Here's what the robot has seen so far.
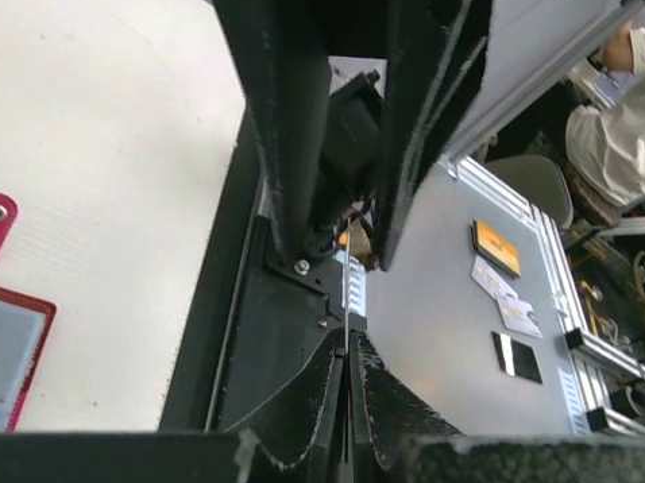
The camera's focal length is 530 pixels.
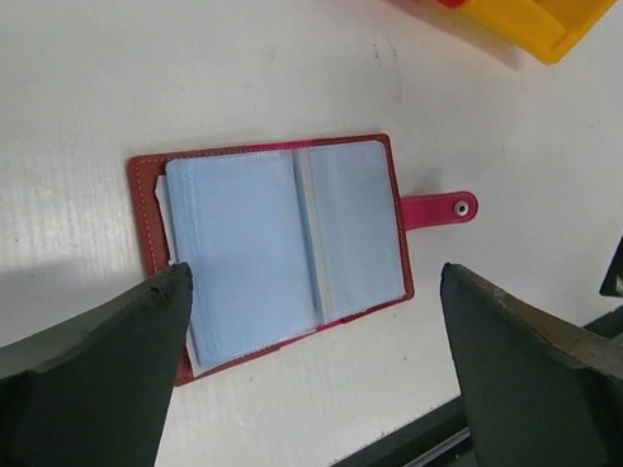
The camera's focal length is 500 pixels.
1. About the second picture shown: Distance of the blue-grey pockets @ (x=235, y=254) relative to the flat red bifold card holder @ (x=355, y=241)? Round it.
3 inches
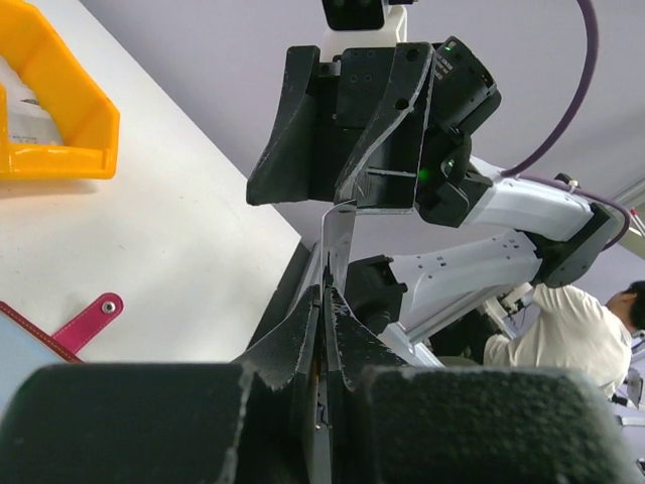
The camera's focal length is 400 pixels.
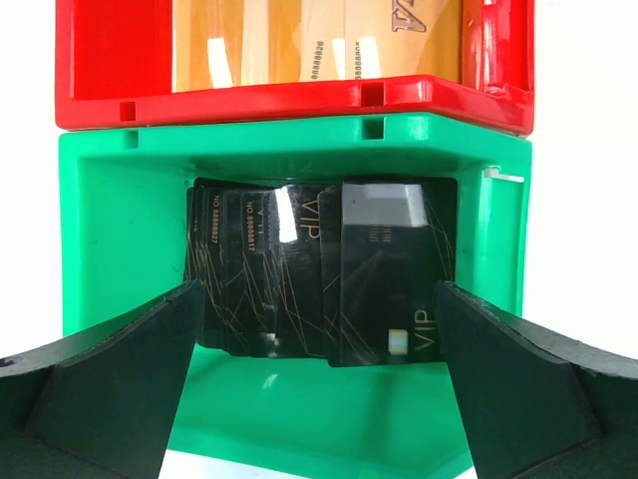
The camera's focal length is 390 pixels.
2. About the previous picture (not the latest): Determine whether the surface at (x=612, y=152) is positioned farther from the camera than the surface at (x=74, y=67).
yes
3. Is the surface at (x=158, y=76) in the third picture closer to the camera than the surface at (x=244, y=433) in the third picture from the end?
no
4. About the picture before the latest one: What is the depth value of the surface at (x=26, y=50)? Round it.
16 inches
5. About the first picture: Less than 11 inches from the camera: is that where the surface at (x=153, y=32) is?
no
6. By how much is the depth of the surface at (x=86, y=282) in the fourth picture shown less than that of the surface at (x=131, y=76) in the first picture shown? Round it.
14 inches
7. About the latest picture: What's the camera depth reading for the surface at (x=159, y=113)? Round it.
6 inches
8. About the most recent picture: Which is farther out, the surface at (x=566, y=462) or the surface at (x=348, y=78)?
the surface at (x=348, y=78)
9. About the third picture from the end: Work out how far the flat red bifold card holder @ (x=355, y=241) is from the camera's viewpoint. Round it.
11 inches
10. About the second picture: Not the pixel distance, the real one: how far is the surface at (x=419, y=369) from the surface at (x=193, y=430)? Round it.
6 inches
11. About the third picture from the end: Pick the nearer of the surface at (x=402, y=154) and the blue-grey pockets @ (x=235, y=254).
the blue-grey pockets @ (x=235, y=254)
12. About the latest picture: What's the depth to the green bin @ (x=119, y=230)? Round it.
7 inches
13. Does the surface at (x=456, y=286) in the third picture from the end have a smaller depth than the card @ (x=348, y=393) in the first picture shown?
no
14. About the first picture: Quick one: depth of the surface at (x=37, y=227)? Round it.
14 inches
